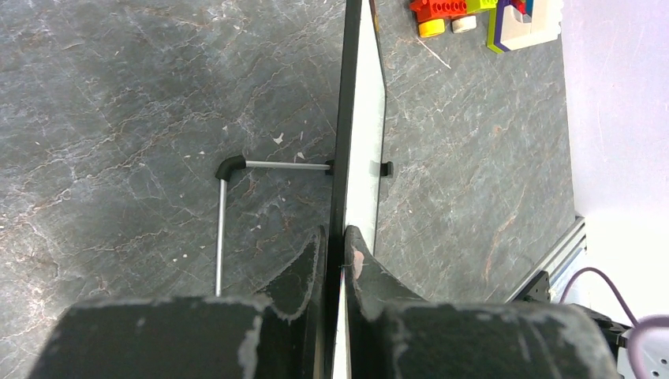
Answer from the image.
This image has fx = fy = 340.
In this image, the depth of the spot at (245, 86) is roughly 26.9 centimeters.
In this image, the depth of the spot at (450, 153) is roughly 43.3 centimeters.
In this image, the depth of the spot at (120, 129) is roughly 22.1 centimeters.
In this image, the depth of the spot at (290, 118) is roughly 29.5 centimeters.
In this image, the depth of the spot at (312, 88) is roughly 30.6 centimeters.
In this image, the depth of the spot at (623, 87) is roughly 59.2 centimeters.
